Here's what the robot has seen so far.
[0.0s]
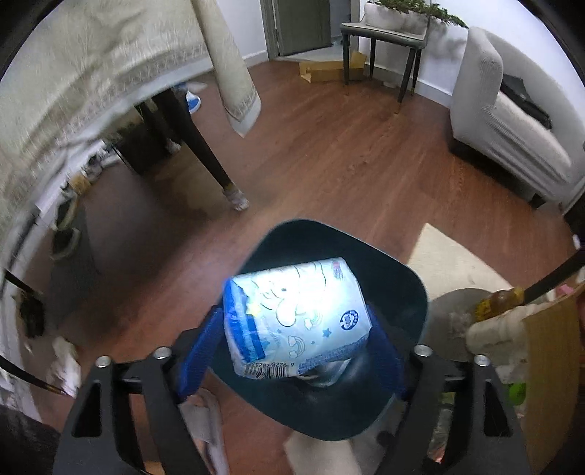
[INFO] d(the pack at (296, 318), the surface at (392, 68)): 166.5 cm
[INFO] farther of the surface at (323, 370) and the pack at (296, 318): the surface at (323, 370)
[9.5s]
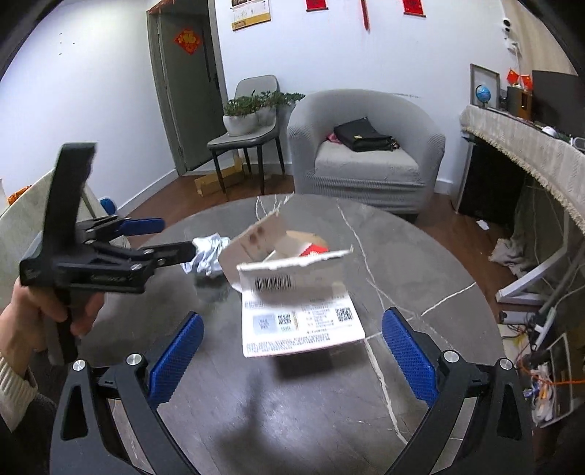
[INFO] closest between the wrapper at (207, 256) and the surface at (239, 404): the surface at (239, 404)
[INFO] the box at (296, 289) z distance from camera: 15.3 cm
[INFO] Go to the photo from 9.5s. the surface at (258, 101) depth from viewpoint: 117.4 cm
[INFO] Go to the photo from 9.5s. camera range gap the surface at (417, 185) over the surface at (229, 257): 71.6 cm
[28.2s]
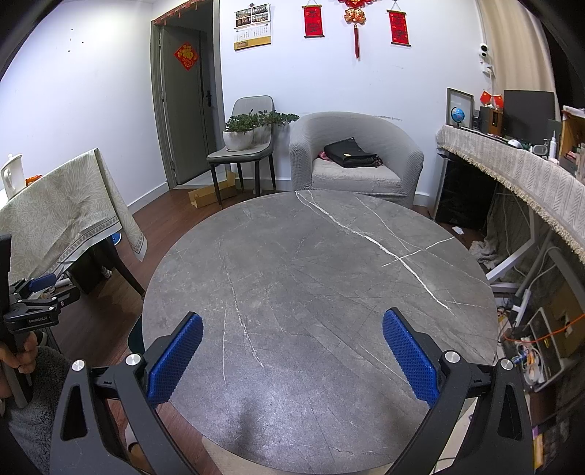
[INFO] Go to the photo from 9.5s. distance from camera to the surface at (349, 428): 11.1 cm
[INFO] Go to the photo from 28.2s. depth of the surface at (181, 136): 214.0 cm
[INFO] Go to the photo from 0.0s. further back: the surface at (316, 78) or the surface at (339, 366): the surface at (316, 78)
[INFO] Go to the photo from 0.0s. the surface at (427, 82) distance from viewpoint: 94.3 cm
